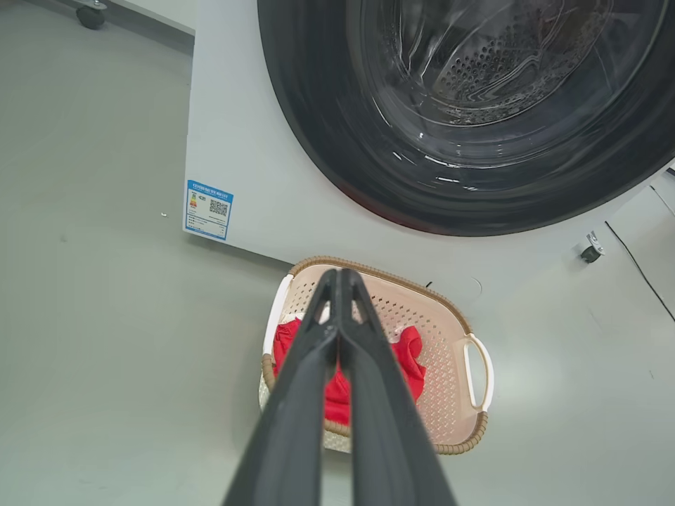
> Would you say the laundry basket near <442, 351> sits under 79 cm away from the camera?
Yes.
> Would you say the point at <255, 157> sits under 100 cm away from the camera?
Yes.
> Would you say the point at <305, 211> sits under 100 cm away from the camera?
Yes.
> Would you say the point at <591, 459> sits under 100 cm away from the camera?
Yes.
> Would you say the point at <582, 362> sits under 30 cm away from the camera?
No.
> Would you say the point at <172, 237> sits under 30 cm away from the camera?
No.
